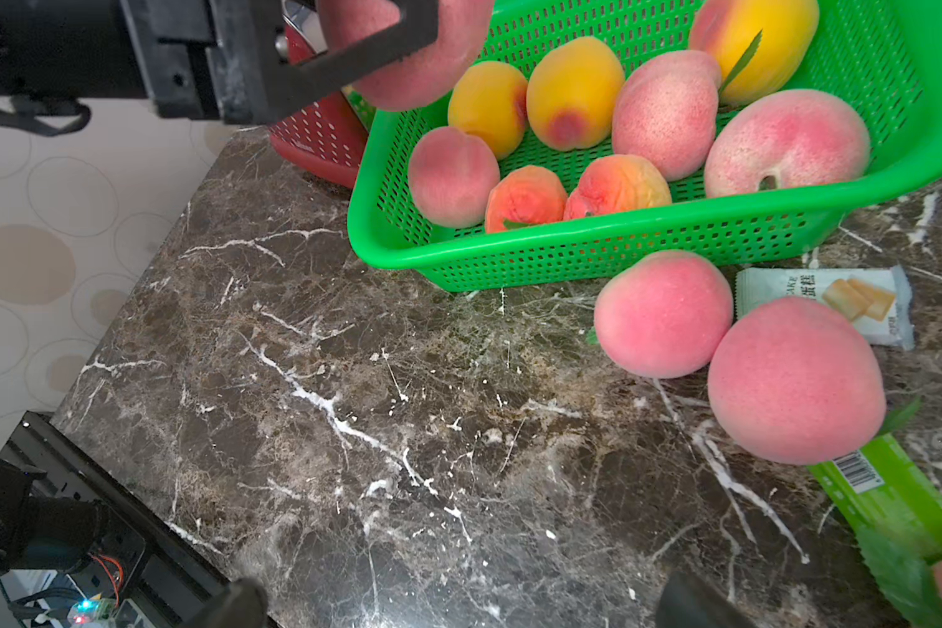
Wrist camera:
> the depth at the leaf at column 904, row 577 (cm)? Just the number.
18.8
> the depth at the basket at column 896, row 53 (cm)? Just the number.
23.5
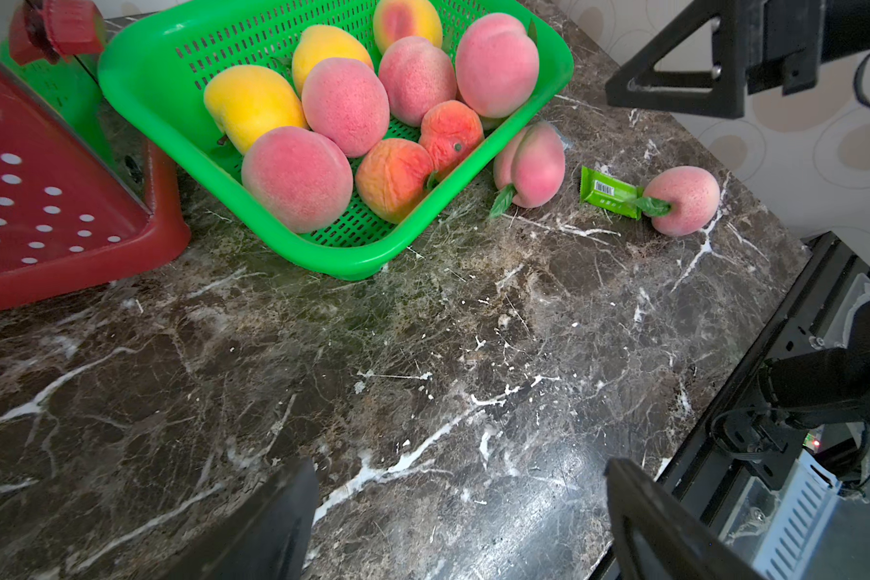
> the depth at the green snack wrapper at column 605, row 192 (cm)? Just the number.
40.3
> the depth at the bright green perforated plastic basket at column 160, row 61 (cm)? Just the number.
25.6
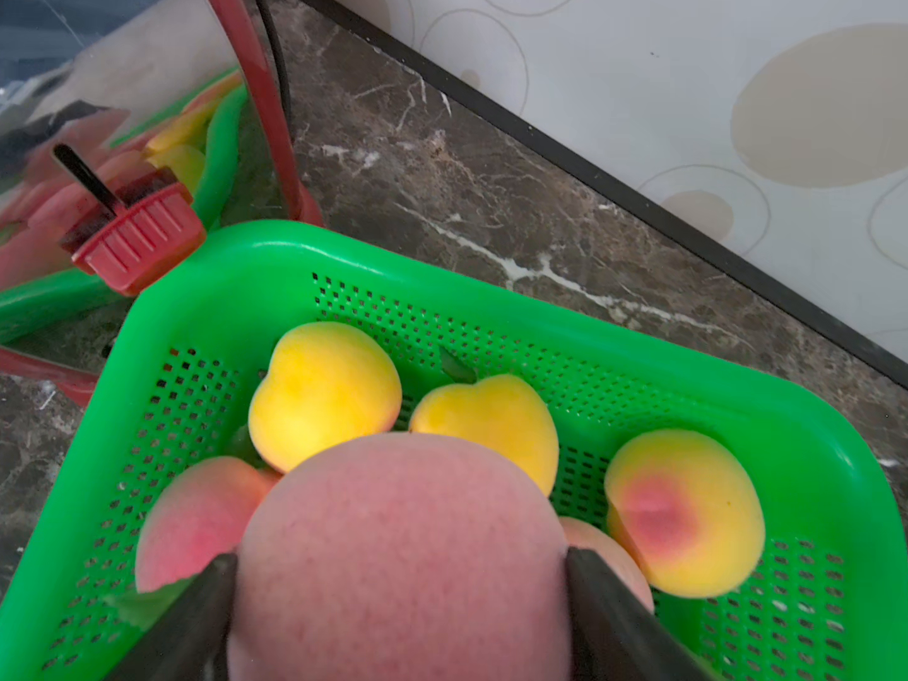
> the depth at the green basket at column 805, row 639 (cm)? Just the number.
21.6
